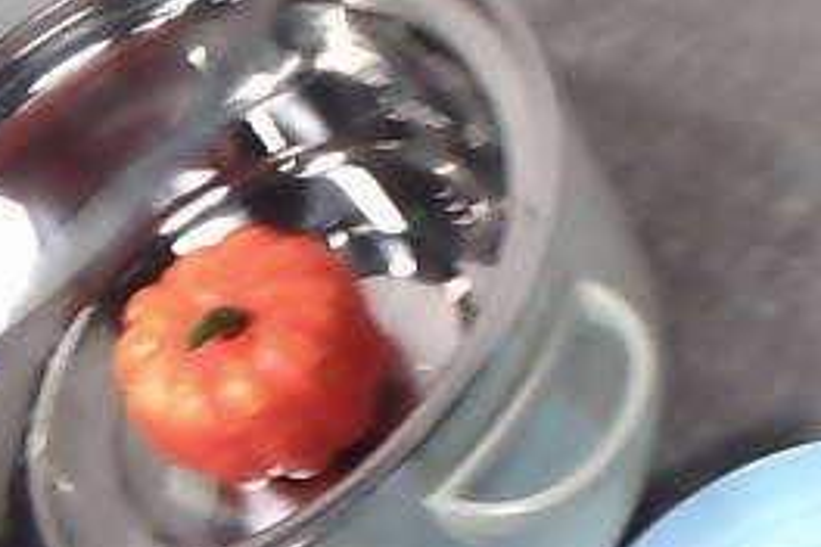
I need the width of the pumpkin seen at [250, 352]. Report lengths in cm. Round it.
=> about 7 cm
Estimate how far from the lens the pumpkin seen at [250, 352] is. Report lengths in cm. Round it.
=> about 40 cm
